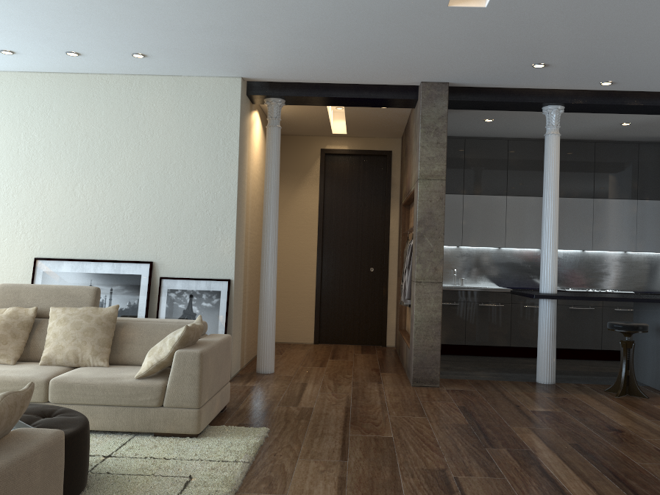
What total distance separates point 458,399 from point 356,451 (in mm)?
1931

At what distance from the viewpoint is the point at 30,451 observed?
6.68ft

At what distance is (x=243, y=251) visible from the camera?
6936mm

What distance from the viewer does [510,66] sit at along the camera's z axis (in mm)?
5832

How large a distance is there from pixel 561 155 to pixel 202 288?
5408 millimetres

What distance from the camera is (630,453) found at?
4.24 m

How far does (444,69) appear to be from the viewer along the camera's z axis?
6.00 meters

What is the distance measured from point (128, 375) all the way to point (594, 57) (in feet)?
14.7

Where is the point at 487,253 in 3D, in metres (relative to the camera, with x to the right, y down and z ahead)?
(2.28, 0.09, 9.38)

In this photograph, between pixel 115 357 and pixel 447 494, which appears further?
pixel 115 357

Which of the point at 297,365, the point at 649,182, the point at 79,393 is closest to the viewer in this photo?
the point at 79,393

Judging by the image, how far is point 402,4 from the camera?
4533mm

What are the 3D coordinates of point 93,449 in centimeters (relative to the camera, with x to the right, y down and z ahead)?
(-143, 122, 396)

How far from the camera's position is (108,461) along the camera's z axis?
12.2 ft

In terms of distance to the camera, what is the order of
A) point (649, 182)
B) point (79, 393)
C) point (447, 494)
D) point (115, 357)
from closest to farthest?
point (447, 494) < point (79, 393) < point (115, 357) < point (649, 182)

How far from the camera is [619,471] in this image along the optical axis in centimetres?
386

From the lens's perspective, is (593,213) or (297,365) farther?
(593,213)

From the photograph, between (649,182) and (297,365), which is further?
(649,182)

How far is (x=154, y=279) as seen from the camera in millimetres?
6499

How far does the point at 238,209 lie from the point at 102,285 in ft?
5.01

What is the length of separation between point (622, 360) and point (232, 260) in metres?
3.94

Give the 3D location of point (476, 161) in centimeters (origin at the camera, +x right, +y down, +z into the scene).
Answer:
(204, -120, 906)

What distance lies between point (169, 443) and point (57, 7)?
3.24 meters
